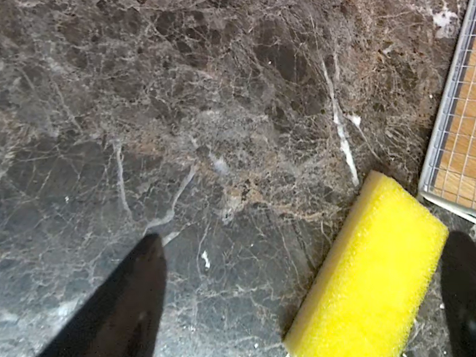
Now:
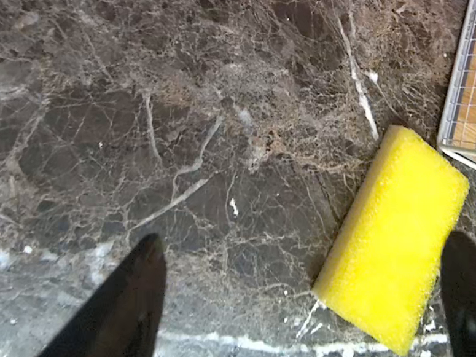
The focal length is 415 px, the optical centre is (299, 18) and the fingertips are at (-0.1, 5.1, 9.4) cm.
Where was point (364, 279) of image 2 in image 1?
[336, 335]
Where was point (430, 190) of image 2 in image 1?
[408, 241]
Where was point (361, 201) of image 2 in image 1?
[337, 252]
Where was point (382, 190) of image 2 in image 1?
[359, 241]
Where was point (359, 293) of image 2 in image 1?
[331, 349]
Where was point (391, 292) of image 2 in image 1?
[364, 347]
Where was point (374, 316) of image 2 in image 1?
out of view
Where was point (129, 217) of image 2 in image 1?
[95, 274]
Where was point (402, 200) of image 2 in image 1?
[379, 252]
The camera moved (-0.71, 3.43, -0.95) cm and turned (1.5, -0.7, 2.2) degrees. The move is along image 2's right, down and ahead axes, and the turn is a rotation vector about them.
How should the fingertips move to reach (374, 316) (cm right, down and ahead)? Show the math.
Same point in image 1: out of view, so can't triangulate
Estimated depth ≈ 25.8 cm
Right of the camera ≈ 4.7 cm
Down from the camera ≈ 17.3 cm
Offset = (right, down, depth) - fingertips = (4.7, 17.3, 25.8) - (-0.1, 5.1, 9.4) = (4.8, 12.2, 16.4) cm
Would the fingertips close on that exact spot? no
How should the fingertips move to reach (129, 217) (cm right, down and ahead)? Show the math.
Same point in image 1: (95, 274)
Lens distortion: small
Corrected for the turn = (95, 274) rotated by (-1.5, 0.7, -2.2) degrees = (108, 295)
Parallax in y = 295 - 217 = 78 px
Pixels from centre = 295 - 18 = 277 px
Depth = (focal length × move down - pixels from centre × move ahead) / parallax = (415 × 3.43 - 277 × (-0.95)) / 78 = (1423.45 - (-263.15)) / 78 = 1686.6 / 78 = 21.6 cm
Right of the camera ≈ -8.8 cm
Down from the camera ≈ 9.7 cm
Offset = (right, down, depth) - fingertips = (-8.8, 9.7, 21.6) - (-0.1, 5.1, 9.4) = (-8.7, 4.6, 12.2) cm
Would the fingertips close on that exact spot? no
